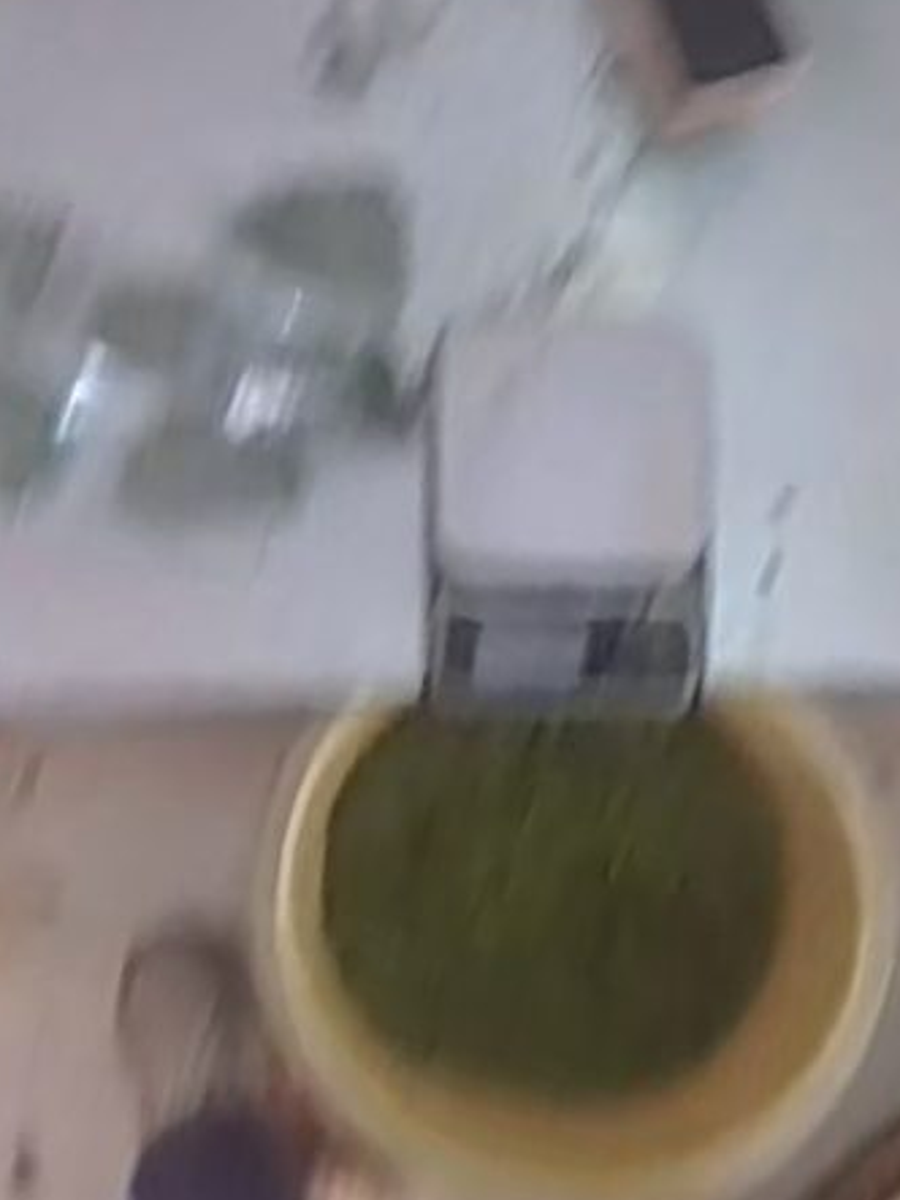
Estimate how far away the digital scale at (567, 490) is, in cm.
100.4
